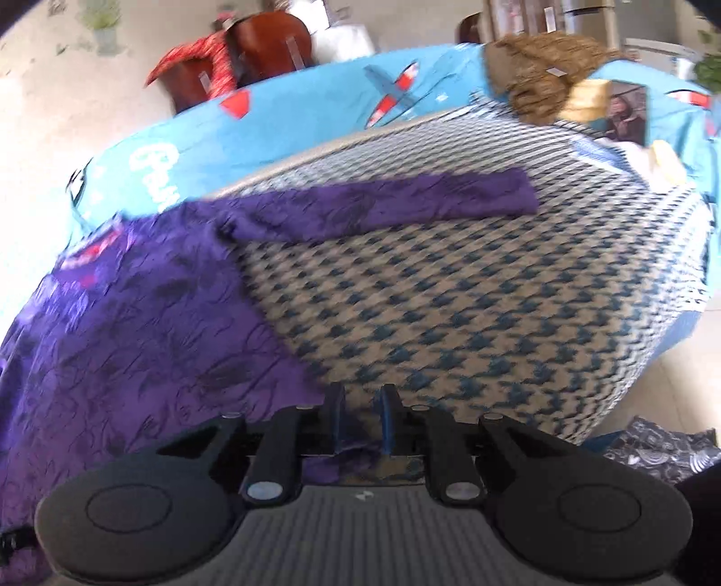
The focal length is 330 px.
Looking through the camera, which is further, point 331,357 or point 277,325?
point 277,325

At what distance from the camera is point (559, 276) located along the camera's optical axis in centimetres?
23.2

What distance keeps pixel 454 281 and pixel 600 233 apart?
16.4 centimetres

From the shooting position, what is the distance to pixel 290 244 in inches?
13.61

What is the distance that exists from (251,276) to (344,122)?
1.322ft

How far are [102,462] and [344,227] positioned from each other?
1.005ft

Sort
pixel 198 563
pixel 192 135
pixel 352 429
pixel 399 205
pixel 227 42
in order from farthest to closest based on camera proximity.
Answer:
pixel 227 42 → pixel 192 135 → pixel 399 205 → pixel 352 429 → pixel 198 563

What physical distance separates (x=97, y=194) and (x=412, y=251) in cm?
54.0

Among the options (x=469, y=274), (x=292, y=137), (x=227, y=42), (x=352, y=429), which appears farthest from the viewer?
(x=227, y=42)

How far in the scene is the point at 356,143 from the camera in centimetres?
54.9

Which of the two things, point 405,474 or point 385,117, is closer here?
point 405,474

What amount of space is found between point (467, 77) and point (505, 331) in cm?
68.4

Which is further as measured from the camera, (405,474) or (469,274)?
(469,274)

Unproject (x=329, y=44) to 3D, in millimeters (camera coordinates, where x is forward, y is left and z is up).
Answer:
(1230, 161, 1283)

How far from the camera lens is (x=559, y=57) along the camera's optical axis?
1.244 ft

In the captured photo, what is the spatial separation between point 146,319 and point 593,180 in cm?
53.6

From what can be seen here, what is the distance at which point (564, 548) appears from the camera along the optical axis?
1.41 inches

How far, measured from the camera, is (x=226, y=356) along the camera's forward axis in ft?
0.74

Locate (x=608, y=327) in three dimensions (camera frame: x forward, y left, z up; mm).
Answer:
(194, -176, -11)

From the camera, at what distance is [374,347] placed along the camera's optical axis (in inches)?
8.69

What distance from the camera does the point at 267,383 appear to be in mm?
205

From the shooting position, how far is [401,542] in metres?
0.04

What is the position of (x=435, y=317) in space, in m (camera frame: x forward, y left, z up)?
(0.229, -0.050, -0.004)
